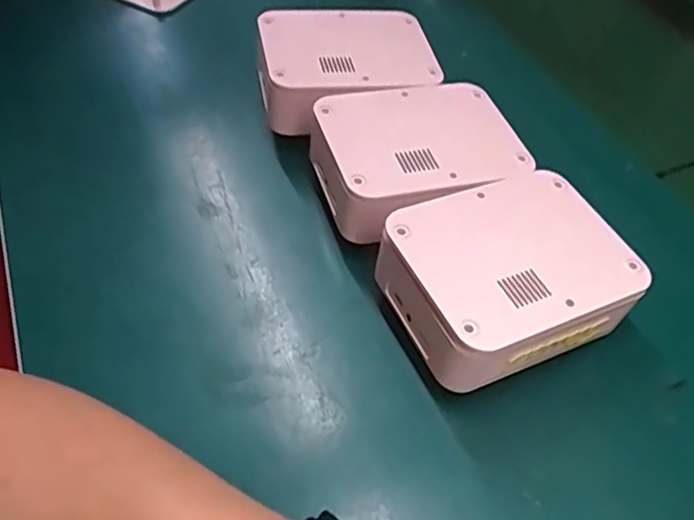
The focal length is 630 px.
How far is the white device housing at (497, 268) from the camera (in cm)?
35.9
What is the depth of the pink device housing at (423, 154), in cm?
41.8
